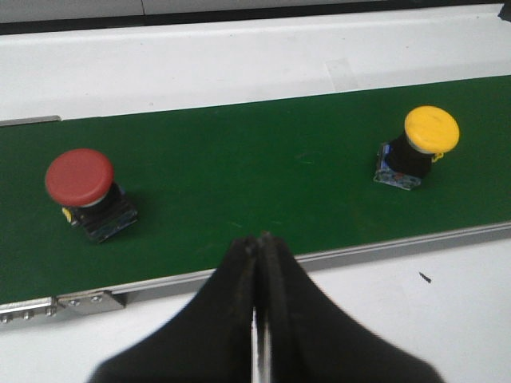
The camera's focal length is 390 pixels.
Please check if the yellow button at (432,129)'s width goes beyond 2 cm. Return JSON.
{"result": true}
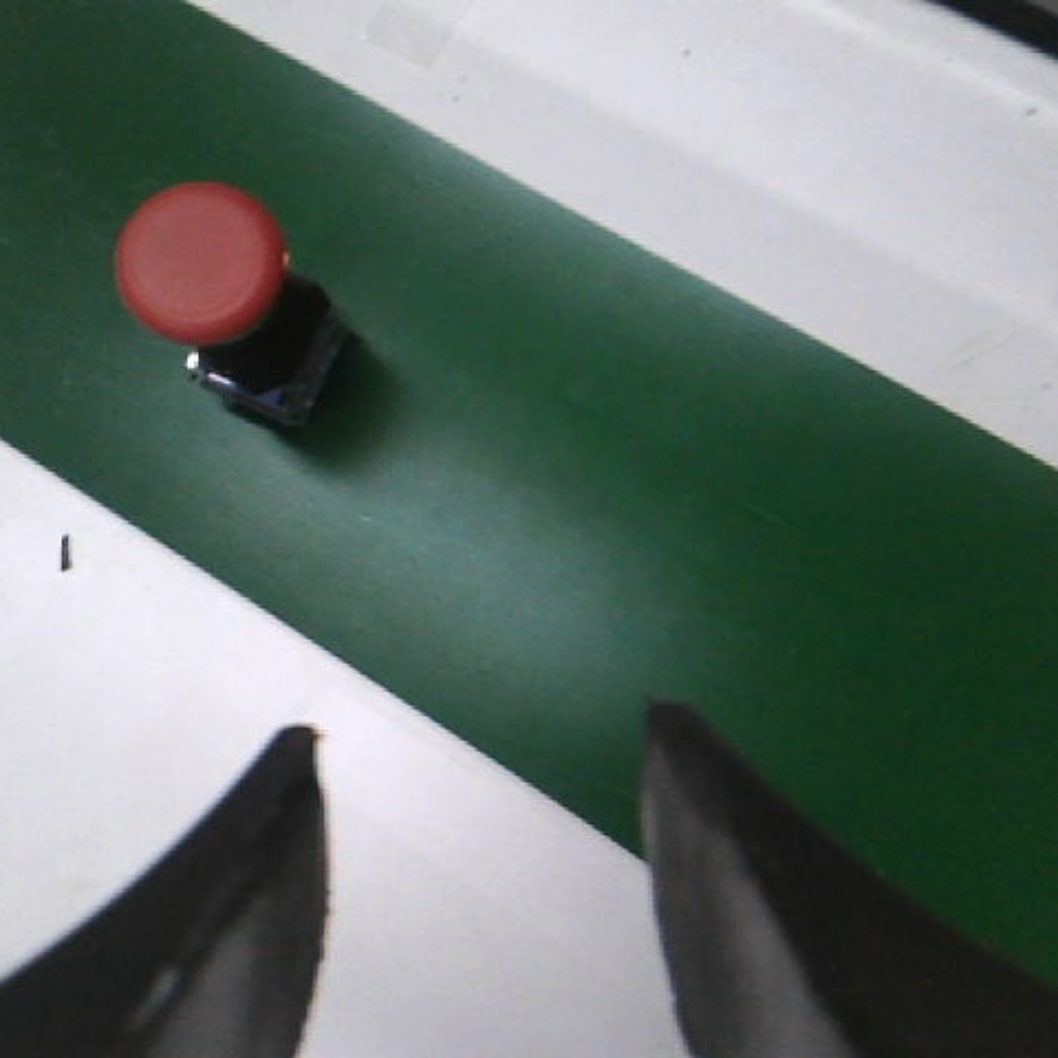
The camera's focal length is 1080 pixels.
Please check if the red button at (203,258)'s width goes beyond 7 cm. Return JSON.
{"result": false}
